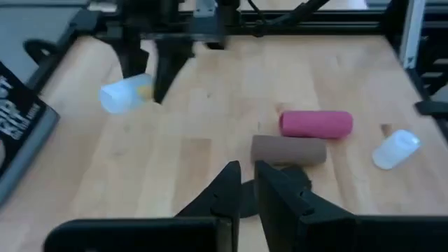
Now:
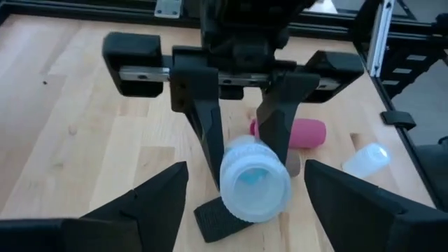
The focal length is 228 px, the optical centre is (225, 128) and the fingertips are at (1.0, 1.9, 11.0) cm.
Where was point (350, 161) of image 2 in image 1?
[378, 150]
